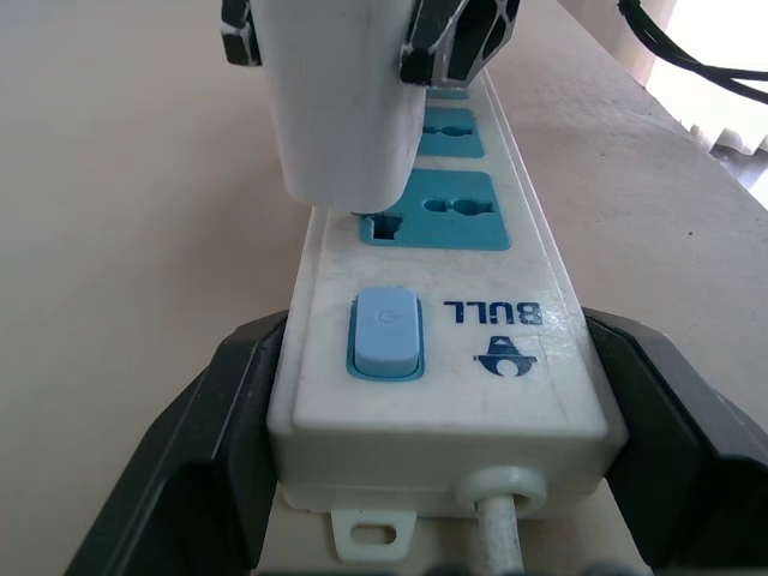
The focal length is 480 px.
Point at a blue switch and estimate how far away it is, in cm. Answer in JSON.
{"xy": [385, 323], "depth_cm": 8.5}
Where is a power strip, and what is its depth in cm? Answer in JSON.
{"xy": [505, 411], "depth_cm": 7.4}
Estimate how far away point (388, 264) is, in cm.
10.0
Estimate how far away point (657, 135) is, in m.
0.224
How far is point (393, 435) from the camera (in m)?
0.074
